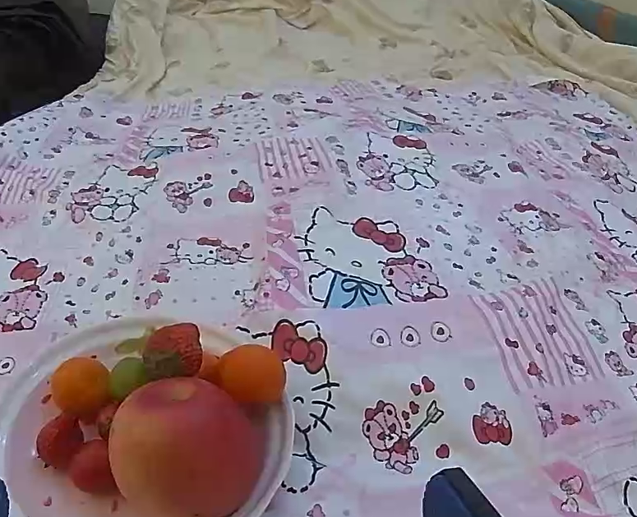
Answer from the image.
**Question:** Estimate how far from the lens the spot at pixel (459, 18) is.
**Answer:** The spot at pixel (459, 18) sits about 1.252 m away.

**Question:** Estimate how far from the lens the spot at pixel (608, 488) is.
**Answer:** The spot at pixel (608, 488) sits about 0.243 m away.

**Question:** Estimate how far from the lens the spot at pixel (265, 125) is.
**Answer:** The spot at pixel (265, 125) sits about 0.689 m away.

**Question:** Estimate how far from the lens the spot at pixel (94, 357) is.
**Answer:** The spot at pixel (94, 357) sits about 0.337 m away.

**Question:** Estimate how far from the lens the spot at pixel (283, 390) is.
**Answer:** The spot at pixel (283, 390) sits about 0.306 m away.

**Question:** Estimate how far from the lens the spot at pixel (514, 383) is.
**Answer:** The spot at pixel (514, 383) sits about 0.313 m away.

